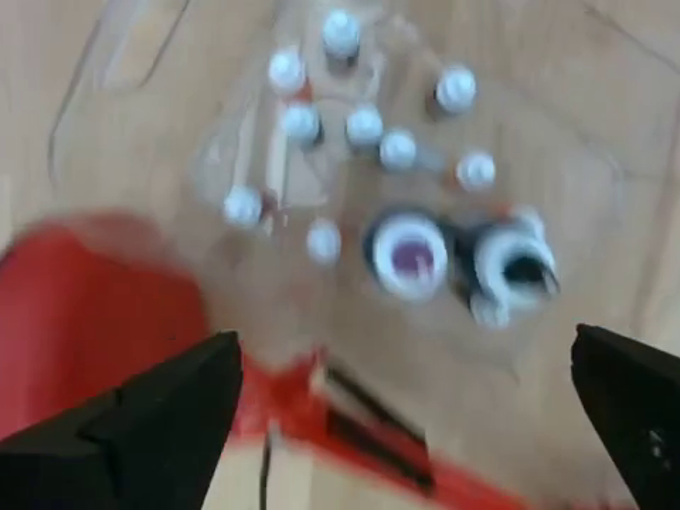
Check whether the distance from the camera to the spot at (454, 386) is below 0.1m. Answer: nope
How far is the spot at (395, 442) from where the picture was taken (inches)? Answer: Depth: 7.6in.
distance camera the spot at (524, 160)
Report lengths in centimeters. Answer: About 25.0cm from the camera.
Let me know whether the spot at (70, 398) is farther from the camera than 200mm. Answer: nope
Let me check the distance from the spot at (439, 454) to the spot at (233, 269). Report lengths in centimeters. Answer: I get 17.0cm.
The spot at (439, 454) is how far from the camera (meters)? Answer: It's roughly 0.282m from the lens.
